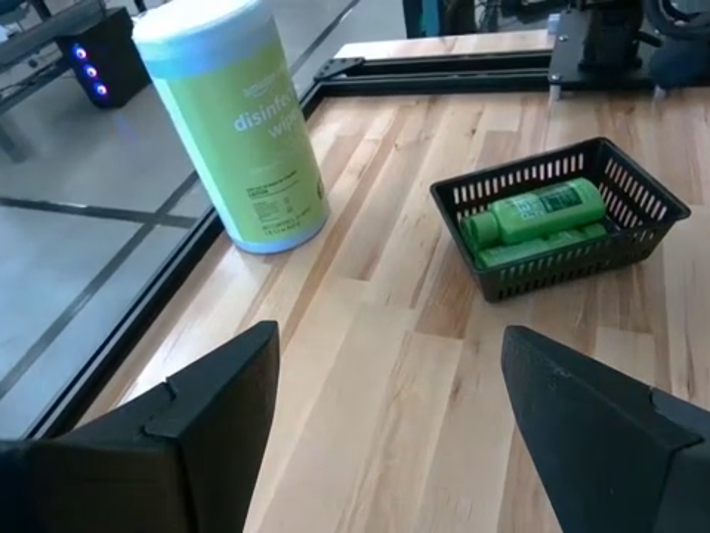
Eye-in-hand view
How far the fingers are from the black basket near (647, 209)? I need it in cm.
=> 33.6
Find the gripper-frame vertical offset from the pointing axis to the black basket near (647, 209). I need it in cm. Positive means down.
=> 2.4
